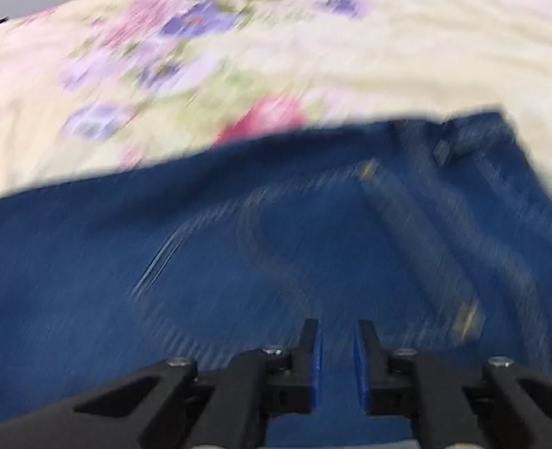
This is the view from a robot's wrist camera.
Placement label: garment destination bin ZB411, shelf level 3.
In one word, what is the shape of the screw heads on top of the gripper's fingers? Round
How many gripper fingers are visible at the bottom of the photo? Two gripper fingers are visible.
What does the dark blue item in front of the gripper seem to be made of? The dark blue item seems to be made of denim.
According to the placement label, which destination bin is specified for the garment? The specified destination bin is ZB411.
Guess how far the spot @ 464,160 is from the lens. Use a full sentence. The spot @ 464,160 appears at a camera distance of 0.283 metres.
